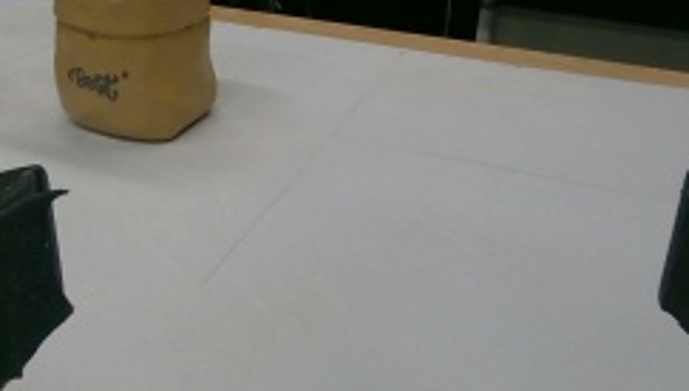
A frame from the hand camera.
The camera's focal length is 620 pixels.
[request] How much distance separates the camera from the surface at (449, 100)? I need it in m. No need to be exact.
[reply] 0.38 meters.
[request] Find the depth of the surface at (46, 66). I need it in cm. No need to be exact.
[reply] The surface at (46, 66) sits about 40 centimeters away.
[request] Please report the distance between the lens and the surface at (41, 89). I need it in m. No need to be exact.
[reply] Approximately 0.37 meters.
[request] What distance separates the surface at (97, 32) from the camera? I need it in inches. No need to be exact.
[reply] Looks like 11 inches.
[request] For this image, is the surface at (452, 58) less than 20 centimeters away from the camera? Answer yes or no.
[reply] No.
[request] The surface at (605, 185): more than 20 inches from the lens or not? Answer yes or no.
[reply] No.
